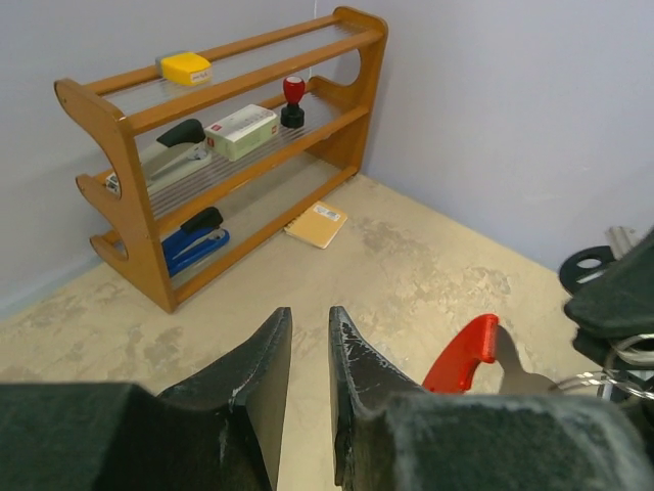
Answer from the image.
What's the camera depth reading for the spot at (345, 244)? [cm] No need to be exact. Close to 71 cm.
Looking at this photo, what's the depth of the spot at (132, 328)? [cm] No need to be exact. About 55 cm from the camera.
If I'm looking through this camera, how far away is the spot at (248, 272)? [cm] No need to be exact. Approximately 64 cm.
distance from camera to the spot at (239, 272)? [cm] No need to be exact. About 64 cm from the camera.
